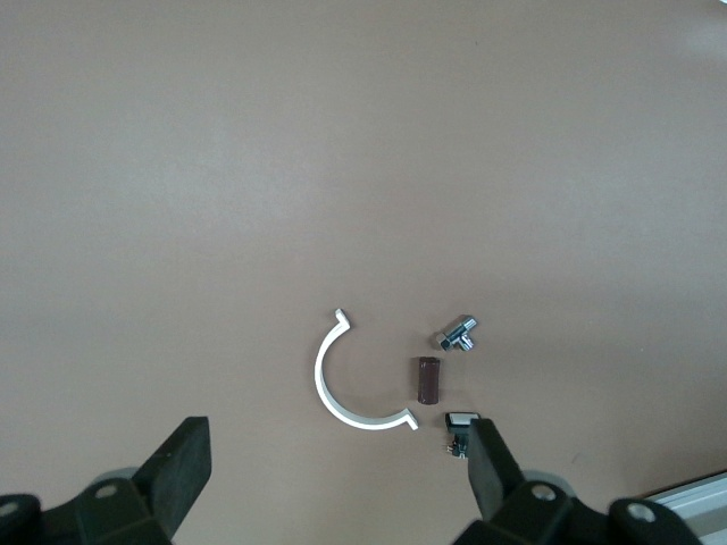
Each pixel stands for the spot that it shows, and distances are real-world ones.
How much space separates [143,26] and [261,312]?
0.41 m

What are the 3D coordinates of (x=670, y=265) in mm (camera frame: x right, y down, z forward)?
(427, -17, 614)

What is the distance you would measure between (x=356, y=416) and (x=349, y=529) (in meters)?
0.18

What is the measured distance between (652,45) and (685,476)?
61.5 cm

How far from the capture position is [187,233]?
23.97 inches

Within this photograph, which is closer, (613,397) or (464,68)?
(464,68)

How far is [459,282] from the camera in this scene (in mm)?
617

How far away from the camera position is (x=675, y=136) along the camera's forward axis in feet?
1.95

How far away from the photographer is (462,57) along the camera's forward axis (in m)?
0.58

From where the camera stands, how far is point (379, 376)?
0.63 meters

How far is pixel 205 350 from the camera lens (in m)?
0.63

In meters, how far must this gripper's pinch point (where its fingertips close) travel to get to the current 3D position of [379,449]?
0.52

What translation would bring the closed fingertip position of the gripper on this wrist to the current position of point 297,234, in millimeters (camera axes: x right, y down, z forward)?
(-86, -122, 445)

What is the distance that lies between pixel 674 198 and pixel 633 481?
41.8 centimetres

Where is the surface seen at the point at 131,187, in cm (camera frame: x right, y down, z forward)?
(-32.5, -12.3, 60.2)

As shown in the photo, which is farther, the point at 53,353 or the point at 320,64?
the point at 53,353

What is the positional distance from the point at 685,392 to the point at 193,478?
0.72 metres

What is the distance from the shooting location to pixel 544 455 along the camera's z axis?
2.113 feet

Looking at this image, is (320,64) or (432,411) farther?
(432,411)

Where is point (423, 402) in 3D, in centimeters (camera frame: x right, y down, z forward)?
(7.8, 17.5, 61.6)

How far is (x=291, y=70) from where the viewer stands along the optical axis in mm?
586

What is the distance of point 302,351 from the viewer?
24.67 inches

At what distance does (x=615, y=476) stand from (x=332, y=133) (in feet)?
2.12

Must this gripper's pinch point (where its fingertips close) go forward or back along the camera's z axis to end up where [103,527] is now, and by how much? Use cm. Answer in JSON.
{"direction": "back", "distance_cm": 7.4}

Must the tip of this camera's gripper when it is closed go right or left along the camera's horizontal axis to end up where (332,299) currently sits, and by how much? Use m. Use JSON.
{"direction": "left", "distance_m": 0.038}
